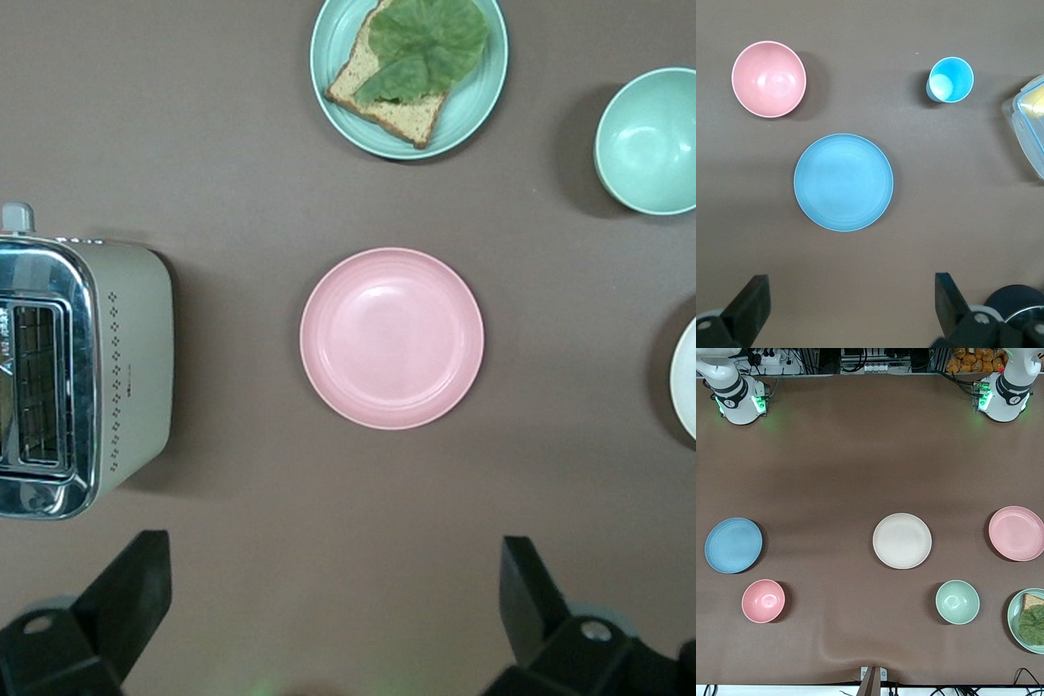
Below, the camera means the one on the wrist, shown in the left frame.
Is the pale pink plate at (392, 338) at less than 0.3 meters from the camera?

no

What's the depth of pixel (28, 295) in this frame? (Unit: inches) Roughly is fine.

19 inches

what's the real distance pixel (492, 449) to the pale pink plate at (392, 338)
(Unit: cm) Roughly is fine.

17 centimeters

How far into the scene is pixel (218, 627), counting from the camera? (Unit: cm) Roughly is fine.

70 centimeters

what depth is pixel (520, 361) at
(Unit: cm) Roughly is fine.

62 centimeters

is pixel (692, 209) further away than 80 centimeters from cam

no

